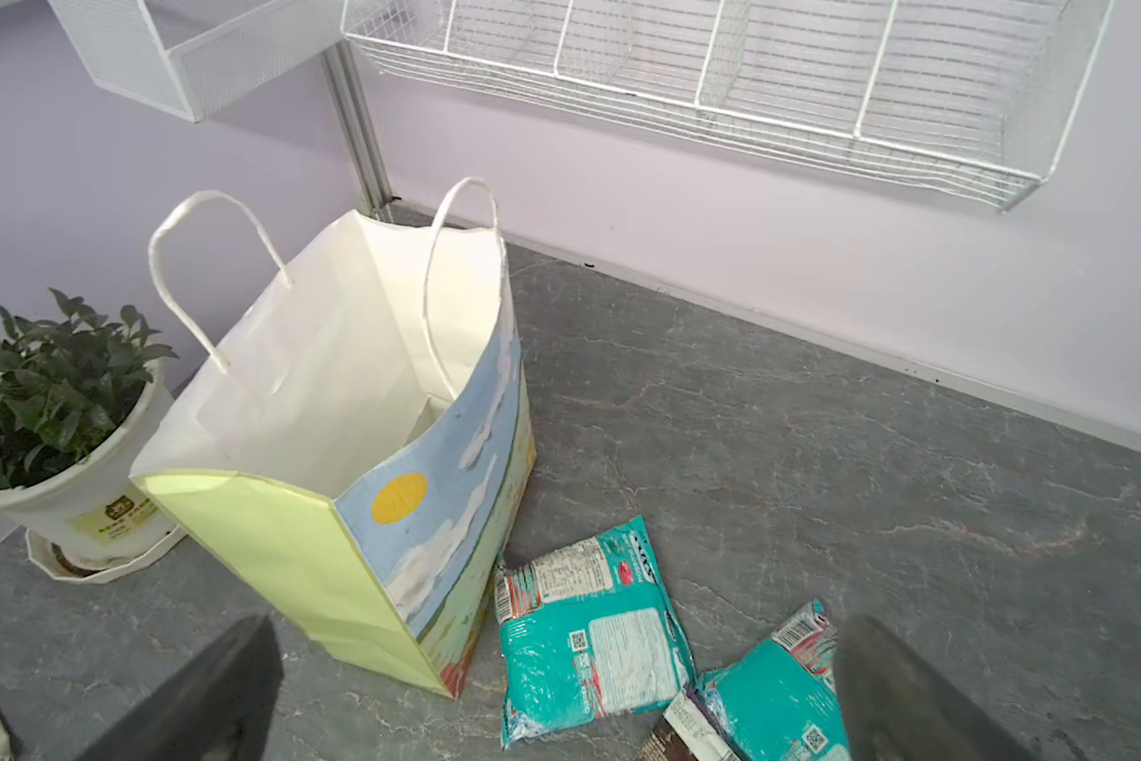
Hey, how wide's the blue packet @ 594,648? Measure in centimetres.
Approximately 13.5 cm.

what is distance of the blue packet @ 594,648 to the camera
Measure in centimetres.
I'd estimate 42.8 cm.

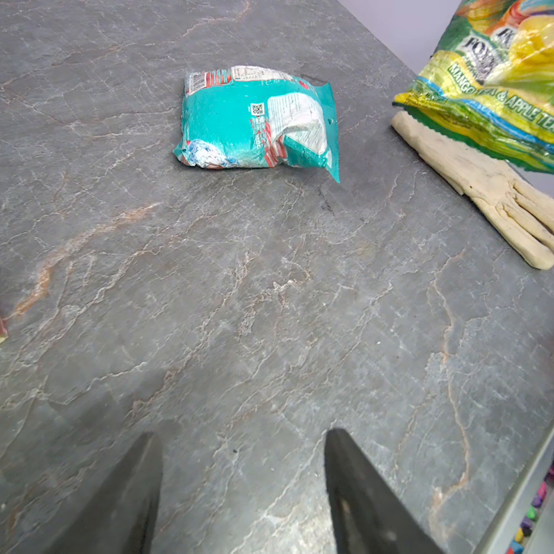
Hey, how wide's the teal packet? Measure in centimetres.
Approximately 9.3 cm.

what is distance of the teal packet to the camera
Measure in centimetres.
I'd estimate 27.7 cm.

